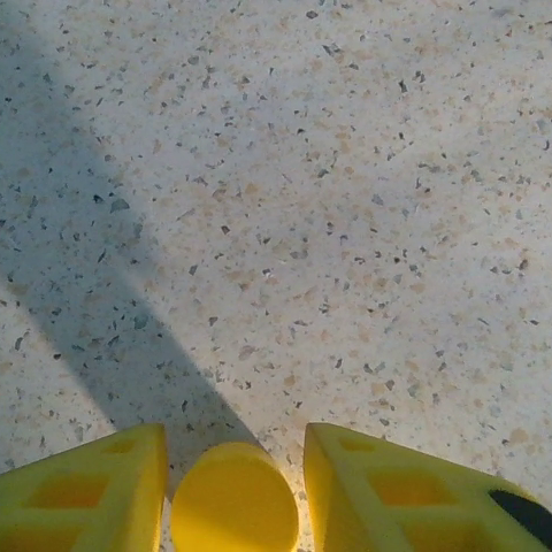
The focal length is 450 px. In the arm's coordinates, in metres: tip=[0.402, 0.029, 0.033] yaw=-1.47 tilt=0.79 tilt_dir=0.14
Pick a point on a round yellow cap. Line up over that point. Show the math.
Round yellow cap: pixel (235, 498)
Where the gripper would land: (234, 447)
Offset right in the image ≈ 0.000 m
Offset up in the image ≈ -0.009 m
Image right, in the arm's axes = (cos(yaw), sin(yaw)) = (cos(-1.47), sin(-1.47)) = (0.101, -0.995)
Image up, in the arm's axes = (-sin(yaw), cos(yaw)) = (0.995, 0.101)
Move = offset right * image right + offset up * image up = 0.000 * (0.101, -0.995) + (-0.009) * (0.995, 0.101) = (-0.009, -0.001) m
New position = tip + move = (0.402, 0.029) + (-0.009, -0.001) = (0.393, 0.028) m
Distance to move = sqrt((-0.009)^2 + (-0.001)^2) = 0.009 m
Lined up before the move (within 0.02 m)? 0.009 < 0.02, so yes
